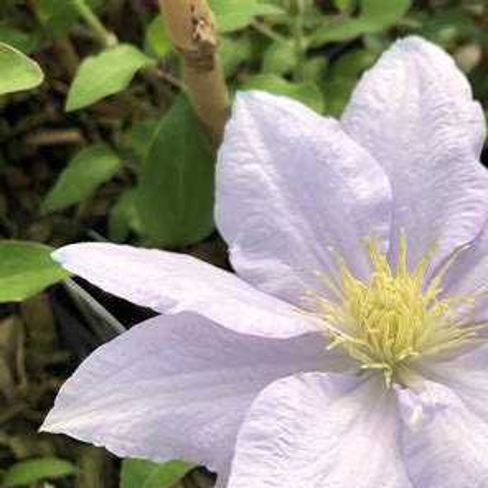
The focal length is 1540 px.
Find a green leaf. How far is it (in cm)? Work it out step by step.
Location: (177, 180)
Edge pixels: (175, 244), (180, 96)
Span in pixels = √((180 − 175)² + (244 − 96)²) = 148 px
Real span ≈ 4.2 cm
Distance from the camera = focal length × real span ÷ span in pixels = 1540 × 4.2 ÷ 148 = 43.7 cm
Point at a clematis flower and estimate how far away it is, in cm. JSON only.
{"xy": [401, 355], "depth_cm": 33.4}
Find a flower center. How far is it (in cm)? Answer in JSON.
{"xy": [394, 314], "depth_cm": 33.0}
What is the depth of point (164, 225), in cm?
43.5
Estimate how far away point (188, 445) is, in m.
0.31
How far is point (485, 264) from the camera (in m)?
0.34
